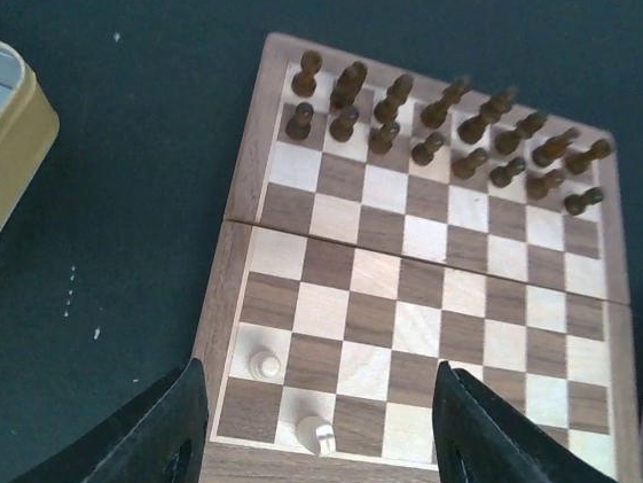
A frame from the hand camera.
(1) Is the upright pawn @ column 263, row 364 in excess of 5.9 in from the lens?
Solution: yep
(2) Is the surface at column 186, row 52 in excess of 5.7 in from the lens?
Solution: yep
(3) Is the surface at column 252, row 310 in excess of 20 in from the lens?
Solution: nope
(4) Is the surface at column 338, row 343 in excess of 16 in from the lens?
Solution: nope
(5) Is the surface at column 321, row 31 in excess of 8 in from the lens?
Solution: yep
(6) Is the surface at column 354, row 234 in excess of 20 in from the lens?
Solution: nope
